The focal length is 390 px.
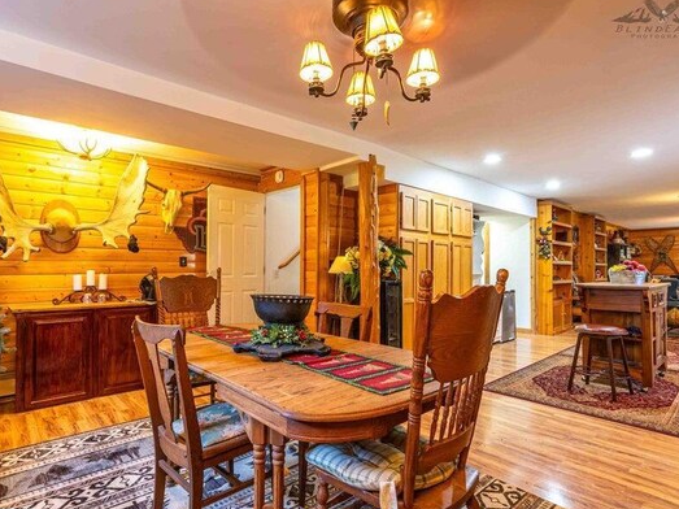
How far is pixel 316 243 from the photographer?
4070 millimetres

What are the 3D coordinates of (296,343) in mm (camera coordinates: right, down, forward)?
(-214, 436, 1873)

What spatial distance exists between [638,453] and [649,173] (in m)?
4.15

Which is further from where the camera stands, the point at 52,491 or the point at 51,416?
the point at 51,416

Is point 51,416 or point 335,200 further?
point 335,200

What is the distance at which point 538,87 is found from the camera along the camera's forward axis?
9.30 feet

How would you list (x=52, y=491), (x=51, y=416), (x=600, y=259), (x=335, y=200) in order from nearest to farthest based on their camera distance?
(x=52, y=491), (x=51, y=416), (x=335, y=200), (x=600, y=259)

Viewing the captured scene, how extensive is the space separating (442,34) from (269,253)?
3327 mm

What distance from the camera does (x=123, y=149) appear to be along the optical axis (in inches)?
153

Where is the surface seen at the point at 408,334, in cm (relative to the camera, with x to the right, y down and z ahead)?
(80, 94, 462)

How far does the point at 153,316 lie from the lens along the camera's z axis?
12.2 feet

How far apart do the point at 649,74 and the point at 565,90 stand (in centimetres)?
46

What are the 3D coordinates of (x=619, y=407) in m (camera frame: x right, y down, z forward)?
(2.34, 1.28, 3.41)

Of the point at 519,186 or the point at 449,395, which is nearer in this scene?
the point at 449,395

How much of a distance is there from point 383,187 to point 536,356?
123 inches

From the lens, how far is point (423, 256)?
15.8 ft

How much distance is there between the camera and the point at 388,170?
427cm

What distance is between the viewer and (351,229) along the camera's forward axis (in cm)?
445

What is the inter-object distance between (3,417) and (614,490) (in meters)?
4.17

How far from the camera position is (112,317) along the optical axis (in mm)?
3448

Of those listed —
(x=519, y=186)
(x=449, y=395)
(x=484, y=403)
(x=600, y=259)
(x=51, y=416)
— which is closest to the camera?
(x=449, y=395)

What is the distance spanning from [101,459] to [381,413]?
2053 millimetres

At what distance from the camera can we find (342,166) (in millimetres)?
4070
